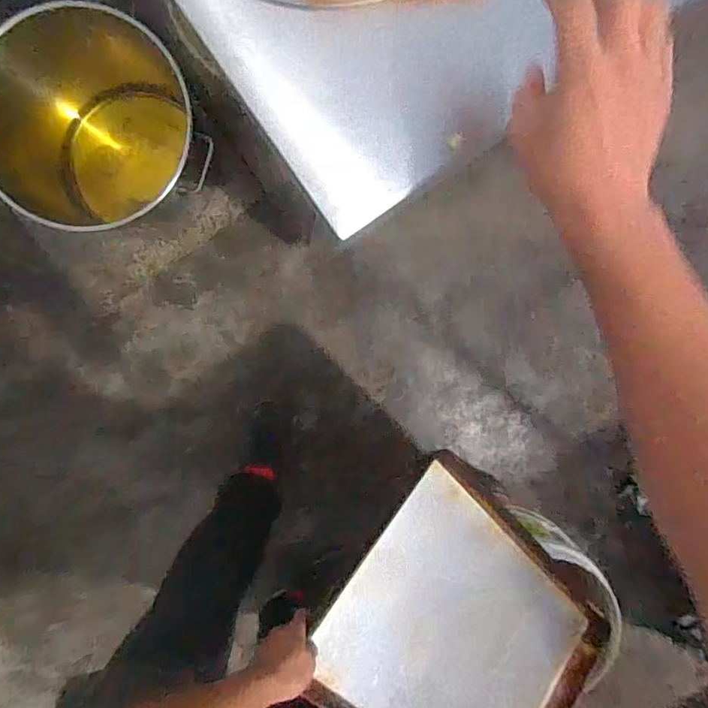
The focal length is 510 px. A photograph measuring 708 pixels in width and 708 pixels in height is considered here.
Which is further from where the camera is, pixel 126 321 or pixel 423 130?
pixel 126 321

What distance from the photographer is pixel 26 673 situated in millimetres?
1357

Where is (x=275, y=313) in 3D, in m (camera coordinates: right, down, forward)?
(-0.203, -0.108, 1.289)

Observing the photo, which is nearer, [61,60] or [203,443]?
[61,60]

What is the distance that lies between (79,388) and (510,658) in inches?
44.58

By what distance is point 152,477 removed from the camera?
129.7 cm

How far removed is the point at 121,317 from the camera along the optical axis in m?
1.224

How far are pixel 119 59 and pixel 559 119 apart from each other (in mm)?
1065

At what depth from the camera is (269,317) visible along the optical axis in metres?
1.291

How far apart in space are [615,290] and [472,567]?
0.724m

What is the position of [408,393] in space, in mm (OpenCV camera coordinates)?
(137, 98, 1339)

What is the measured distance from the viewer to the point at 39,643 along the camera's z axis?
1.324 meters

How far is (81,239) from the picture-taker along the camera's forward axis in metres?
1.153

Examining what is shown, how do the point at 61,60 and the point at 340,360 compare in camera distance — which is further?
the point at 340,360

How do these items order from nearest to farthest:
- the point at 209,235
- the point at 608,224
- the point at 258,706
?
1. the point at 608,224
2. the point at 258,706
3. the point at 209,235

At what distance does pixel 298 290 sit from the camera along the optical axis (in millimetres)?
1274

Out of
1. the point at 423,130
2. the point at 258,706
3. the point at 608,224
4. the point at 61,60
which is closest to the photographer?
the point at 608,224

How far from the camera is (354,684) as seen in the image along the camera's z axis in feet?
2.692

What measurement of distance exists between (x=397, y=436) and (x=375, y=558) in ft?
1.856

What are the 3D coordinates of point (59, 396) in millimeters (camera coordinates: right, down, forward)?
(-766, 107, 1296)

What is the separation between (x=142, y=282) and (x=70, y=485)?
57.2cm

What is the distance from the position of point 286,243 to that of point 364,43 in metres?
0.821

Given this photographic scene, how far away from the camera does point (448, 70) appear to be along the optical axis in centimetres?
45.2
